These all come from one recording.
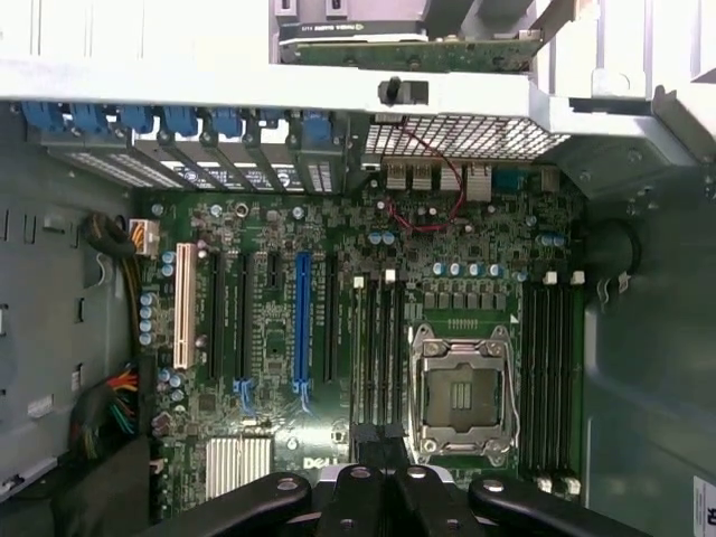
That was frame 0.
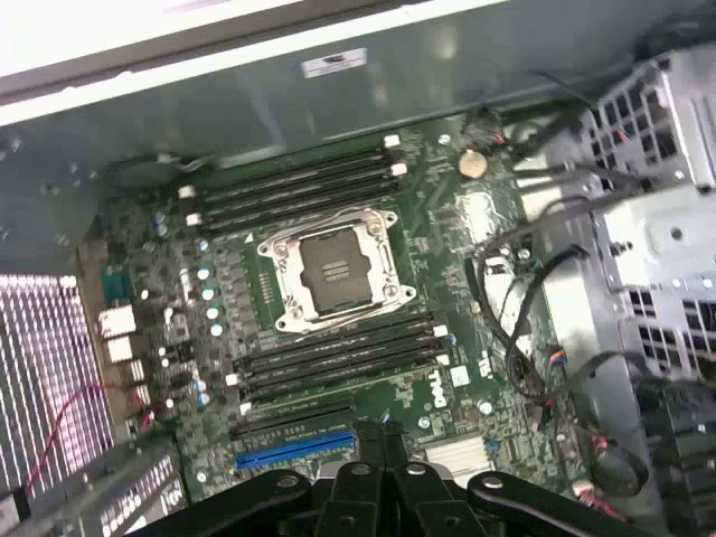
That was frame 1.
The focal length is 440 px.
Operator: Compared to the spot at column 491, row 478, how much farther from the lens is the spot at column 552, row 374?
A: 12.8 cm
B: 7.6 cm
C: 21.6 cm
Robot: C
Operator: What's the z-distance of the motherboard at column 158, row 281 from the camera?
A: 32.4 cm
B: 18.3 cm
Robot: A
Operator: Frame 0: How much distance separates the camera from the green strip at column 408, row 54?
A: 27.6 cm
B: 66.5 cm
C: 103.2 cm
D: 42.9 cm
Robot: A
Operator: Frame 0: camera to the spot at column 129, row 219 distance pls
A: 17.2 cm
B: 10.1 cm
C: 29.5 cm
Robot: C
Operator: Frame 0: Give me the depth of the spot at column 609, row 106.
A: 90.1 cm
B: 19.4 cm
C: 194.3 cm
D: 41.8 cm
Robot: B
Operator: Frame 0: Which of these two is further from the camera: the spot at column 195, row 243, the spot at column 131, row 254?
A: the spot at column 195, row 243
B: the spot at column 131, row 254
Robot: A
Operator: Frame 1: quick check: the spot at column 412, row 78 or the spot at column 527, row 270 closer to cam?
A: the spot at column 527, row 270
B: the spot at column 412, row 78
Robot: B
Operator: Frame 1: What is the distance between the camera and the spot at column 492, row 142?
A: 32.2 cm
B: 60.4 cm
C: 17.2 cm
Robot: A
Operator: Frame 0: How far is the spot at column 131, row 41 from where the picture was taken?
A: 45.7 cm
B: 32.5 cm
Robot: B
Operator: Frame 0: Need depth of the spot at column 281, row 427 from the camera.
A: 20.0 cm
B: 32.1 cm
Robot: B
